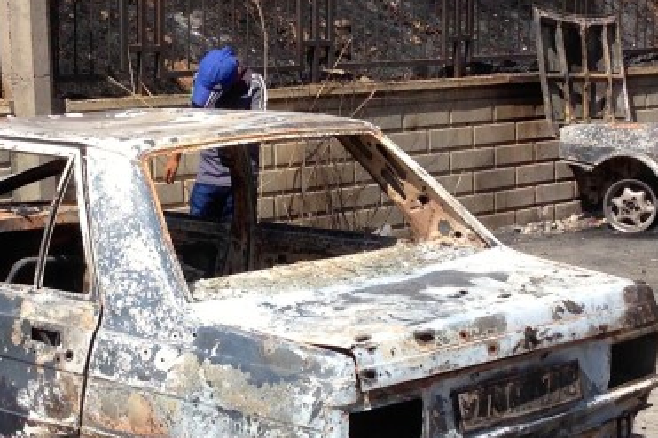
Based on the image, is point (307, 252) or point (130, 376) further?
point (307, 252)

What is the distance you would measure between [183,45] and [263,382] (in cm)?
715

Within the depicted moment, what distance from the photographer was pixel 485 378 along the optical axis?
480 centimetres

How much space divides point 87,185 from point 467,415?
1507 mm

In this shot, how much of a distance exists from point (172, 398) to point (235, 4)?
22.3ft

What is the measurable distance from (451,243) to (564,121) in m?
7.57

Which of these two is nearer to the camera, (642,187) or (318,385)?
(318,385)

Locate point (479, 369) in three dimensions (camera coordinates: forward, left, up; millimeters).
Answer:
(4757, -465, -466)

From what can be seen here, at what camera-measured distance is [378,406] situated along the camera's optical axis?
4471 mm

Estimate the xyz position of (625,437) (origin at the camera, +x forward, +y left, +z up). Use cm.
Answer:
(553, -106, -78)

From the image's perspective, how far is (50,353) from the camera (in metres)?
5.01

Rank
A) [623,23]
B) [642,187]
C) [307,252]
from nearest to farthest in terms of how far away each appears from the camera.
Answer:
[307,252] → [642,187] → [623,23]

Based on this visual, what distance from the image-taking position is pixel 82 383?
4913mm

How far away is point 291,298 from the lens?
502 centimetres

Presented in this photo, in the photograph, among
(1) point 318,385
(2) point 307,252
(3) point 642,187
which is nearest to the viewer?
(1) point 318,385

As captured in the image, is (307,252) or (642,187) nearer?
(307,252)

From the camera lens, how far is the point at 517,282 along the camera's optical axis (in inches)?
209

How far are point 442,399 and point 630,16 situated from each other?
36.8 ft

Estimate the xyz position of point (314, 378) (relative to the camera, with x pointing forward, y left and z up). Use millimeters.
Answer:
(4418, 41, -460)

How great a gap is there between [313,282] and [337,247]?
33.0 inches

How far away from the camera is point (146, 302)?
484 cm

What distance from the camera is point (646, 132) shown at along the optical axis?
12280 millimetres

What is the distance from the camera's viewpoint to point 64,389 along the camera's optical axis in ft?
16.3
